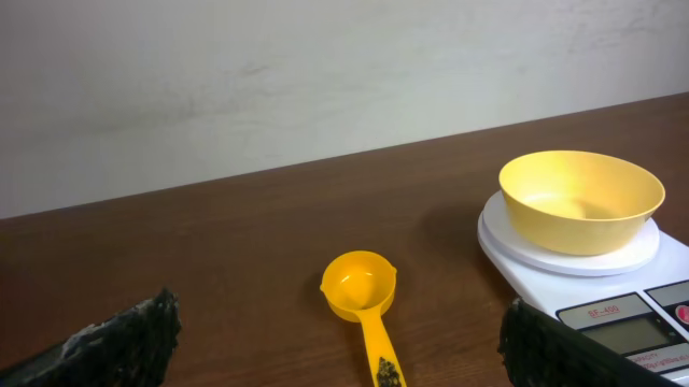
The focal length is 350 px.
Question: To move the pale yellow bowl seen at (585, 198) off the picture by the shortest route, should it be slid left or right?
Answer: right

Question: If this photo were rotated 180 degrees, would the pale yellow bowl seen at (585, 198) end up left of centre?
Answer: yes

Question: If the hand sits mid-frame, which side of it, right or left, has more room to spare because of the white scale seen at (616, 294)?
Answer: left

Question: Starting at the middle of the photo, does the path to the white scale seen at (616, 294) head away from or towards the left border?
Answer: away from

